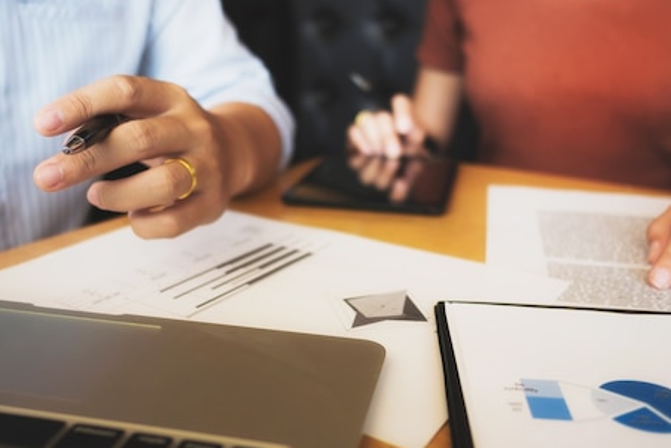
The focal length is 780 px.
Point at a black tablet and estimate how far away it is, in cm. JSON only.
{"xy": [377, 183], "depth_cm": 63.9}
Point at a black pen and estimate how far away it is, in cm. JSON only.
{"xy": [91, 133], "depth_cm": 40.5}
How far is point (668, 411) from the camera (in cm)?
32.0
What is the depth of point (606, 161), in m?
0.860
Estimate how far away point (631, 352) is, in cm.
36.0
